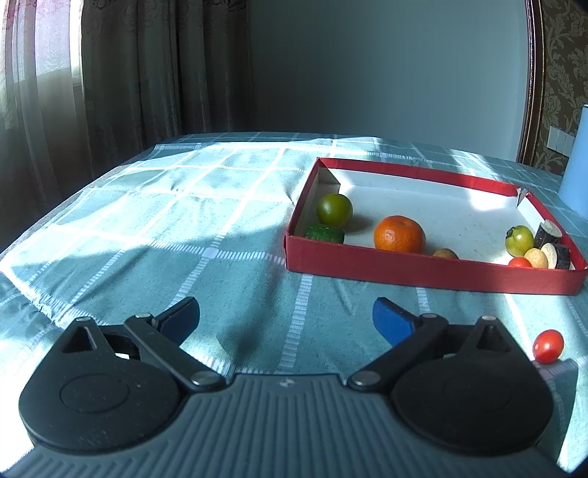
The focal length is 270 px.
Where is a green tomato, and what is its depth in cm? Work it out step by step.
Location: (333, 208)
Edges: (316, 206), (352, 212)
Size in pixels = sqrt((352 - 316)**2 + (212 - 206)**2) = 36 px
Actual size ~ 3.4 cm
Depth = focal length * actual size / size in pixels = 270 * 3.4 / 36 = 25.5 cm
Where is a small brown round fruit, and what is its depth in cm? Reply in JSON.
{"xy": [441, 253], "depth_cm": 18.9}
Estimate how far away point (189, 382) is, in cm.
5.8
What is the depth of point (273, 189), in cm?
34.2
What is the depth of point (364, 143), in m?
0.54
